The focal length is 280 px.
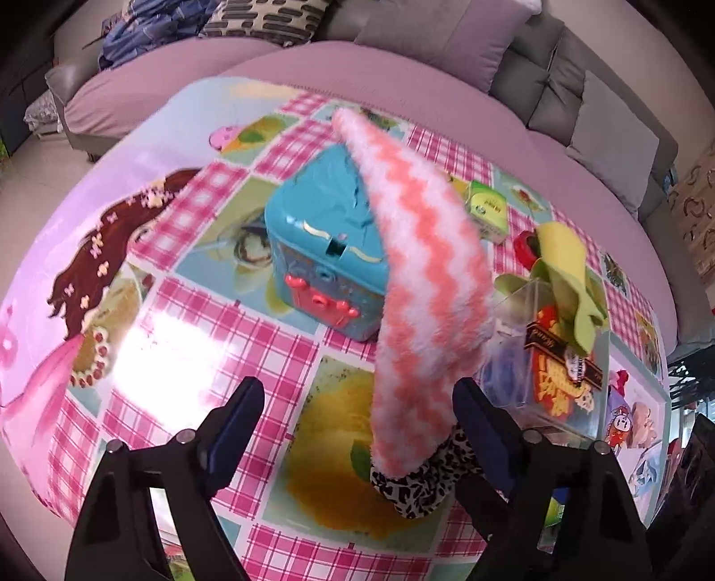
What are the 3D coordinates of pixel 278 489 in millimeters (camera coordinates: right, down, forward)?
(-47, 109, 134)

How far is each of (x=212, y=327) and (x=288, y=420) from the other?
0.077 meters

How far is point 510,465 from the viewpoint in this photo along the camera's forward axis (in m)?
0.064

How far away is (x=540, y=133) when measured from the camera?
0.646 metres

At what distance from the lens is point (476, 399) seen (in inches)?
3.63

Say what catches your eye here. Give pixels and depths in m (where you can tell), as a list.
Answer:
- pink checked tablecloth (187, 349): 0.152 m
- leopard-print cloth (415, 491): 0.128 m
- sofa (401, 62)
- fuzzy pink-and-white zigzag sock (415, 277): 0.088 m
- clear box (558, 371)
- teal toy box (322, 250): 0.106 m

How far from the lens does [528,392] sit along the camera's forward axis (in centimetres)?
13.1

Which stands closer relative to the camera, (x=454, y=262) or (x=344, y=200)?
(x=454, y=262)

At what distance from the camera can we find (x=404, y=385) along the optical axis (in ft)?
0.354

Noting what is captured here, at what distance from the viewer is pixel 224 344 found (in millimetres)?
160

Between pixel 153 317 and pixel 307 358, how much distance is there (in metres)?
0.114

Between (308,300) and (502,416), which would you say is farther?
(308,300)

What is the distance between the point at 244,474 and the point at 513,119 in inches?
35.64

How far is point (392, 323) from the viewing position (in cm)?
9.7

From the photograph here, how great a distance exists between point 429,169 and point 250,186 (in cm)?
18.1

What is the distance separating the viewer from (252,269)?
0.607 ft

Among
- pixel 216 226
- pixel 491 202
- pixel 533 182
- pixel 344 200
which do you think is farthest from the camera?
pixel 533 182

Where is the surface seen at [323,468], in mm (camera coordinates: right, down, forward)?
(-20, 98, 146)
